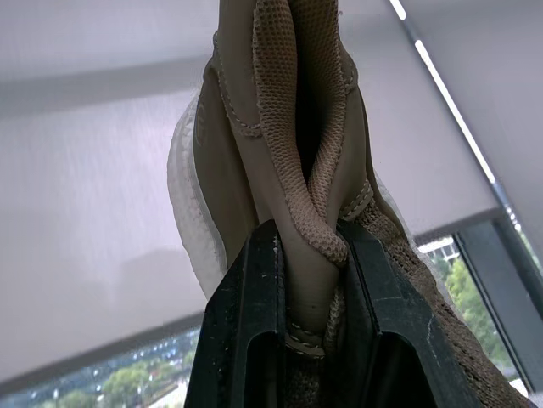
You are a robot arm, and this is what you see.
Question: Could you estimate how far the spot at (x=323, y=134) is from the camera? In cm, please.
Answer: around 8.1cm

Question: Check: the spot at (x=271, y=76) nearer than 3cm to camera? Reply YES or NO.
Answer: NO

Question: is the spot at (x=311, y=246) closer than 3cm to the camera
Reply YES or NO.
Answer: NO

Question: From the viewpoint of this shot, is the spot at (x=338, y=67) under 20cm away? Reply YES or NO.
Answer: YES

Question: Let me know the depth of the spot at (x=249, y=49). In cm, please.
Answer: around 6.9cm

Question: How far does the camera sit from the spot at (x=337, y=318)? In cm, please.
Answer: around 7.3cm

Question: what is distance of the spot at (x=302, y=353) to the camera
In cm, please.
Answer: around 7.4cm

